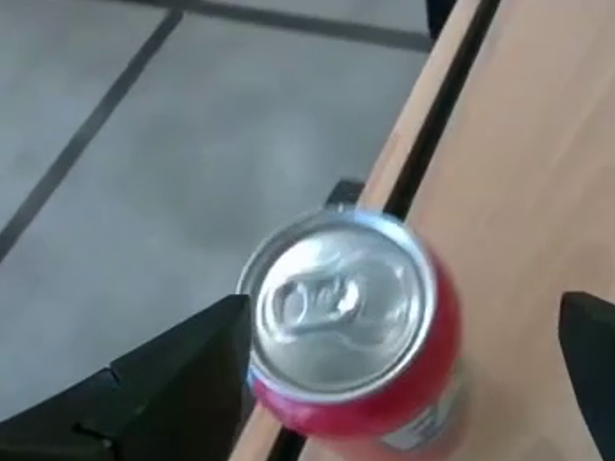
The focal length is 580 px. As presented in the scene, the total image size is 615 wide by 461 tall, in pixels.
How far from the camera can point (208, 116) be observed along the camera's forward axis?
1.644m

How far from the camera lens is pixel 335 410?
135 mm

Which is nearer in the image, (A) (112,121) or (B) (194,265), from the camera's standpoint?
(B) (194,265)

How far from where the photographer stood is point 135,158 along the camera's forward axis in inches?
64.37

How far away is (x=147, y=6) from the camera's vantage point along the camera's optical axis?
2008 mm

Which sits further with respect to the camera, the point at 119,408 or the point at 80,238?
the point at 80,238

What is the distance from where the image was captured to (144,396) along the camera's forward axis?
6.8 centimetres

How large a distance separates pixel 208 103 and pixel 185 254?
0.490 m

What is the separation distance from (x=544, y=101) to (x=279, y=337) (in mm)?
233

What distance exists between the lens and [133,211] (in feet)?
5.036

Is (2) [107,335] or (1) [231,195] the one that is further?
(1) [231,195]

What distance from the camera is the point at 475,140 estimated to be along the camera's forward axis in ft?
0.997

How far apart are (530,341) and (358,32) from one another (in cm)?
152.8

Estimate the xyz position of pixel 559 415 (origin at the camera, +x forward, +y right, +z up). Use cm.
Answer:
(22.7, 10.3, -7.6)

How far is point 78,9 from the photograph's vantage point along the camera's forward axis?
2.108 m

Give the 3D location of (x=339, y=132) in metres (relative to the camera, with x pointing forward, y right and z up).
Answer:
(1.475, 0.084, 0.253)

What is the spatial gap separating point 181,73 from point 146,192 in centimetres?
43.2
